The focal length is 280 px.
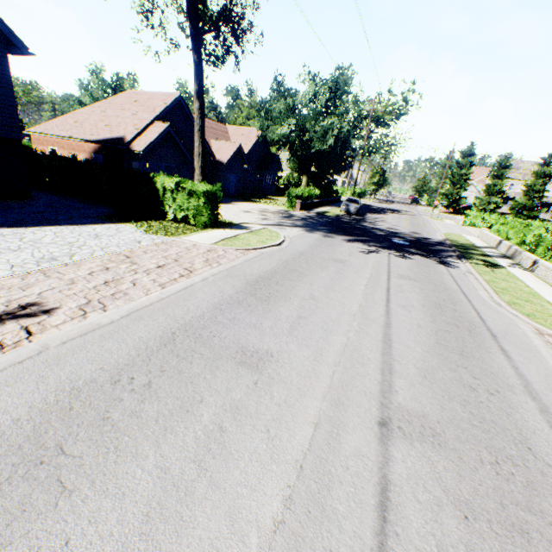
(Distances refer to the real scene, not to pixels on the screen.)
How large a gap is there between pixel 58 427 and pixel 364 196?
70244mm

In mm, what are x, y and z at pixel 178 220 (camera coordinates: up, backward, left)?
(3042, -15094, 5354)

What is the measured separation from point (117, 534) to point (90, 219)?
13.6 meters

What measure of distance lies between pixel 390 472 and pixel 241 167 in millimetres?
31834

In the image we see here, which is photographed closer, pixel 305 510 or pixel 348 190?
pixel 305 510

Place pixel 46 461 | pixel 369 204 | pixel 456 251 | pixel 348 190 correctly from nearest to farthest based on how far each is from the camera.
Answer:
pixel 46 461
pixel 456 251
pixel 369 204
pixel 348 190

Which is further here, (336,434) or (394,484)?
(336,434)

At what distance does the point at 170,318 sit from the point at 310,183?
38.5 m

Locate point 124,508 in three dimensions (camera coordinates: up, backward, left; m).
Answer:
(-2.30, -2.73, 1.50)

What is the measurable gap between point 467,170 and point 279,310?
56081 mm

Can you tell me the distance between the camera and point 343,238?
16828mm

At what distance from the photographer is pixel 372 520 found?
294 cm

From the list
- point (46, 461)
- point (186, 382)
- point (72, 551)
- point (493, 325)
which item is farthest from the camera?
point (493, 325)

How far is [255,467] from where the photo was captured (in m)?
3.30

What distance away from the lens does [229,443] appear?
11.6 ft

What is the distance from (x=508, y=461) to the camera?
12.6 ft

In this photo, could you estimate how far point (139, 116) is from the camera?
20.6m

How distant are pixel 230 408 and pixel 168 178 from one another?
45.8 feet

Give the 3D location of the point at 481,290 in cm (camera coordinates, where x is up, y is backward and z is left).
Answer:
(-57, -1110, -827)

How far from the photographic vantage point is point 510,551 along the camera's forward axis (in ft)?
9.34

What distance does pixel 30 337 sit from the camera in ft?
15.8

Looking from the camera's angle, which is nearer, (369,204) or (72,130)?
(72,130)

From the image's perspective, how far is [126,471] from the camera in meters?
3.05
